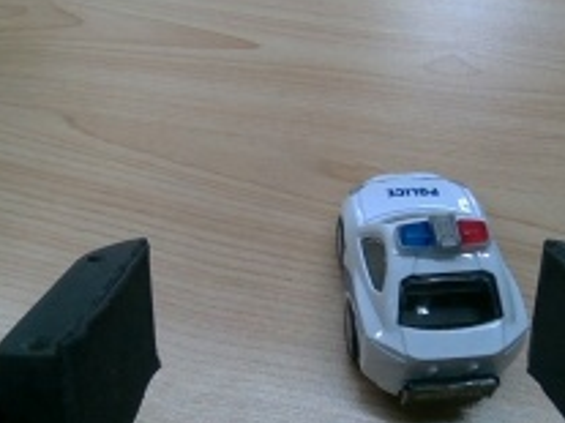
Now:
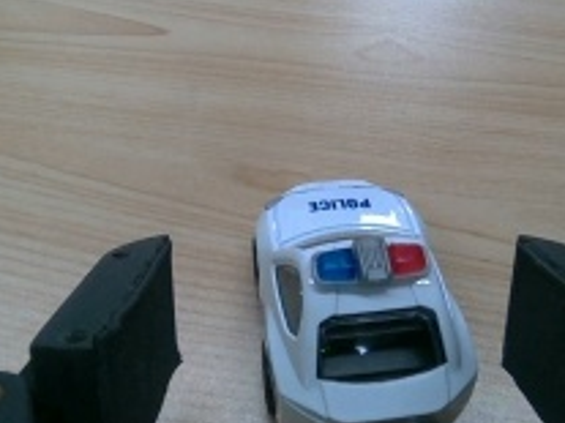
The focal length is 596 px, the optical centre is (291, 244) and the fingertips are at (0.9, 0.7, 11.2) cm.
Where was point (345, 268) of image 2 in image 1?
[422, 237]
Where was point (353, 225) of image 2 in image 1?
[425, 208]
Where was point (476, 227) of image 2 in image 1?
[527, 218]
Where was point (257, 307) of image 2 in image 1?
[339, 275]
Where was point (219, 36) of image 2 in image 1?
[303, 50]
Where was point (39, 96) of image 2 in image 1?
[152, 99]
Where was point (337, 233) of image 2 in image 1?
[413, 213]
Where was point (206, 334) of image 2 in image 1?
[296, 297]
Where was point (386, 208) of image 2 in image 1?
[452, 196]
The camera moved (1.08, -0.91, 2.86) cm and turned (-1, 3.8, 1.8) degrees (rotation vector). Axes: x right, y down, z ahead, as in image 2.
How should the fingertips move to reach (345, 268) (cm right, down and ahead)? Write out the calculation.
Same point in image 1: (422, 237)
Lens distortion: small
Corrected for the turn = (422, 237) rotated by (1, -3.8, -1.8) degrees = (381, 223)
Parallax in y = 223 - 268 = -45 px
Pixels from centre = 223 - 244 = -21 px
Depth = (focal length · move down - pixels from centre · move ahead) / parallax = (596 · (-0.91) - (-21) · 2.86) / (-45) = (-542.36 - (-60.06)) / (-45) = -482.3 / (-45) = 10.7 cm
Right of the camera = (x - centre x) · depth / focal length = (345 - 291) · 10.7 / 596 = 1.0 cm
Down from the camera = (y - centre y) · depth / focal length = (268 - 244) · 10.7 / 596 = 0.4 cm
Offset = (right, down, depth) - fingertips = (1.0, 0.4, 10.7) - (0.9, 0.7, 11.2) = (0.1, -0.3, -0.5) cm
Between the fingers? yes
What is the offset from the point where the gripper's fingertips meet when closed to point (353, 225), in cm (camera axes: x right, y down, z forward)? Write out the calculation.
Same point in image 1: (425, 208)
Lens distortion: small
Corrected for the turn = (425, 208) rotated by (1, -3.8, -1.8) degrees = (383, 195)
Parallax in x = 383 - 353 = 30 px
Pixels from centre = 383 - 291 = 92 px
Depth = (focal length · move right - pixels from centre · move ahead) / parallax = (596 · 1.08 - 92 · 2.86) / 30 = (643.68 - 263.12) / 30 = 380.56 / 30 = 12.7 cm
Right of the camera = (x - centre x) · depth / focal length = (353 - 291) · 12.7 / 596 = 1.3 cm
Down from the camera = (y - centre y) · depth / focal length = (225 - 244) · 12.7 / 596 = -0.4 cm
Offset = (right, down, depth) - fingertips = (1.3, -0.4, 12.7) - (0.9, 0.7, 11.2) = (0.4, -1.1, 1.5) cm
Between the fingers? no
